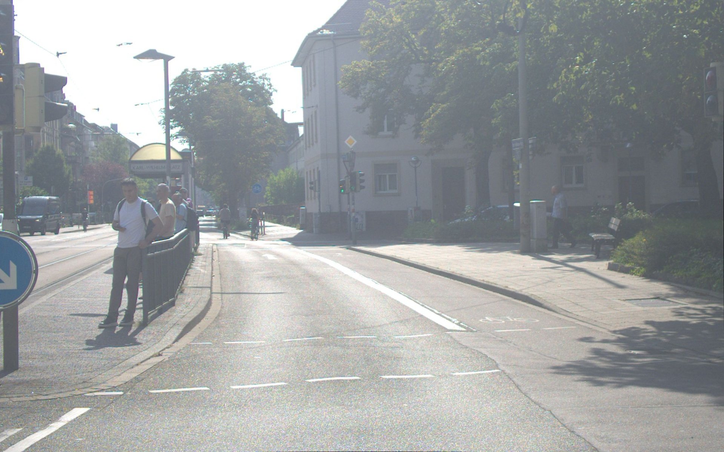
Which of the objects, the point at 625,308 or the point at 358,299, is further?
the point at 358,299

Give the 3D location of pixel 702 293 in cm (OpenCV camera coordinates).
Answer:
(527, 110, 1987)

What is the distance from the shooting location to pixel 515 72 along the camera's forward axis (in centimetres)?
4078

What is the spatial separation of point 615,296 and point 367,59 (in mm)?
47869

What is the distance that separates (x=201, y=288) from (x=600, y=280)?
6.97m

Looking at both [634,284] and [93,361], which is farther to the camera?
[634,284]

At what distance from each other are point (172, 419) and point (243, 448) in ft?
3.98

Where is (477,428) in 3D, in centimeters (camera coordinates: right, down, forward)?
(81, 141, 886)

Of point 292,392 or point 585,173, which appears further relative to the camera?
point 585,173

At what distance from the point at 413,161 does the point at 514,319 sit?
48.9 metres

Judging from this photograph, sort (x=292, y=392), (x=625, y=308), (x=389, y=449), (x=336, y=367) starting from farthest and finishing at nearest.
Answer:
(x=625, y=308)
(x=336, y=367)
(x=292, y=392)
(x=389, y=449)

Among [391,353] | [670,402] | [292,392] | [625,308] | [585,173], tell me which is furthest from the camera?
[585,173]

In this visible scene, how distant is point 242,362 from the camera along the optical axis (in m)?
12.6

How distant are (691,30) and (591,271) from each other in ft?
17.5

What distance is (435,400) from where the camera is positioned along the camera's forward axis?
10.2 m

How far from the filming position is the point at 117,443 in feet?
27.5

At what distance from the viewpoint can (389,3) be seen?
61961mm

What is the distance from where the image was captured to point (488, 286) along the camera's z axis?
78.9 ft

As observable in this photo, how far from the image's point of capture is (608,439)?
831 cm

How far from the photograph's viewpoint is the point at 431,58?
196 feet

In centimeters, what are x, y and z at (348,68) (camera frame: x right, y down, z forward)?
(-56, -789, 6706)

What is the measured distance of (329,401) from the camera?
10126 mm

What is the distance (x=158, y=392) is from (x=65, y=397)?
759 mm
